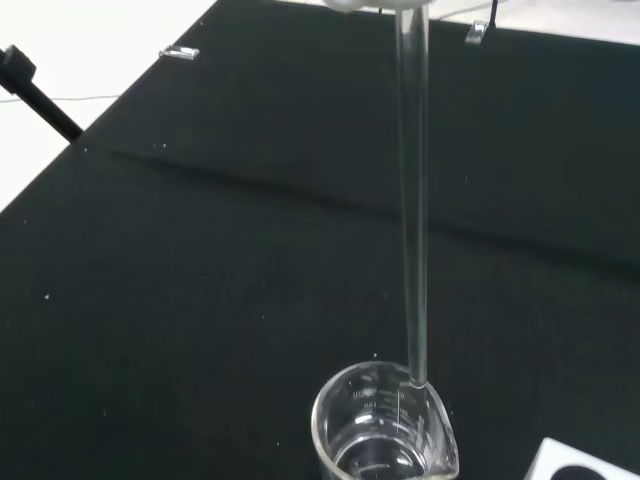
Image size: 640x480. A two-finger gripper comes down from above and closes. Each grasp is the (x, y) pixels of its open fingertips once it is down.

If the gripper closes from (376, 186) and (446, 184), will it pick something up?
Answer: Yes

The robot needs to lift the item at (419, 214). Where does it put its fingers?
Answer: [[388, 204], [436, 204]]

